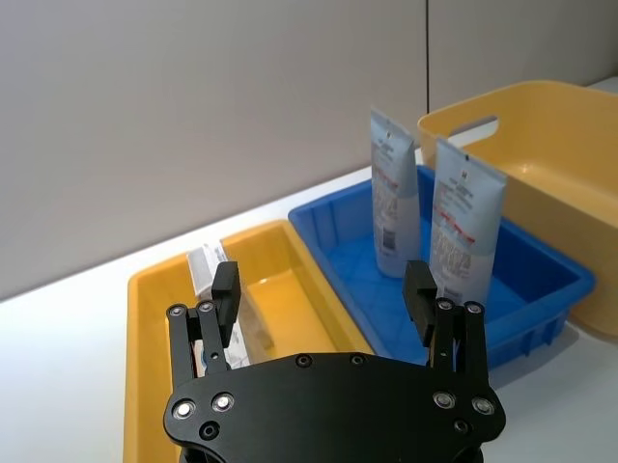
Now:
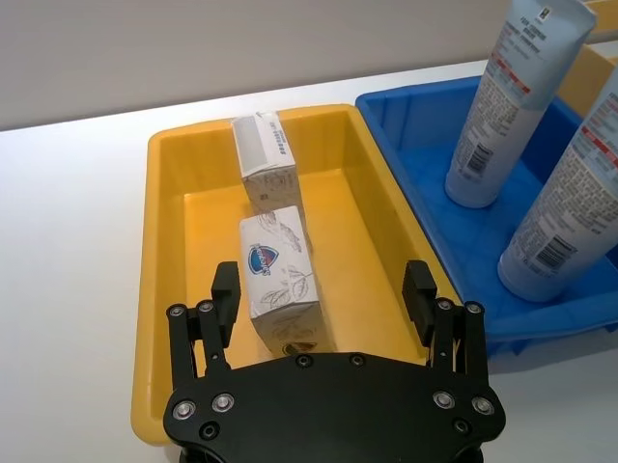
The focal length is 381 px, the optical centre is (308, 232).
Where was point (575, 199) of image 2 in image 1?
[444, 257]
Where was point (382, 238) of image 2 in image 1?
[326, 320]
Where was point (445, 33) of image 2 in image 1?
[359, 144]
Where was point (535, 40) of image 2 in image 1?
[388, 153]
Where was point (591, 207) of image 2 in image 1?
[454, 261]
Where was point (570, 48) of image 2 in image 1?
[407, 156]
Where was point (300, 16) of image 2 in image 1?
[238, 160]
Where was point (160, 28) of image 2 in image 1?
[130, 192]
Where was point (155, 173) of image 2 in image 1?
[134, 305]
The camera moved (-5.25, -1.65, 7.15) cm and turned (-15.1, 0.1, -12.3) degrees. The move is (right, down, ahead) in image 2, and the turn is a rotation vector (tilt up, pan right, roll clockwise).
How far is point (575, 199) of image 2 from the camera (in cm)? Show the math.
Match in image 1: (444, 257)
Lens distortion: small
Without the rotation = (444, 257) rotated by (15.1, -0.1, 12.3) degrees = (447, 185)
Shift in x = 447 - 575 = -128 px
Pixels from centre = 447 - 308 = 139 px
Depth = (focal length × move right - pixels from centre × move ahead) / shift = (381 × (-5.25) - 139 × 7.15) / (-128) = (-2000.25 - 993.85) / (-128) = -2994.1 / (-128) = 23.4 cm
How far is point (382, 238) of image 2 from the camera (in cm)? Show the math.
Match in image 1: (326, 320)
Lens distortion: small
Without the rotation = (326, 320) rotated by (15.1, -0.1, 12.3) degrees = (317, 220)
Shift in x = 317 - 382 = -65 px
Pixels from centre = 317 - 308 = 9 px
Depth = (focal length × move right - pixels from centre × move ahead) / shift = (381 × (-5.25) - 9 × 7.15) / (-65) = (-2000.25 - 64.35) / (-65) = -2064.6 / (-65) = 31.8 cm
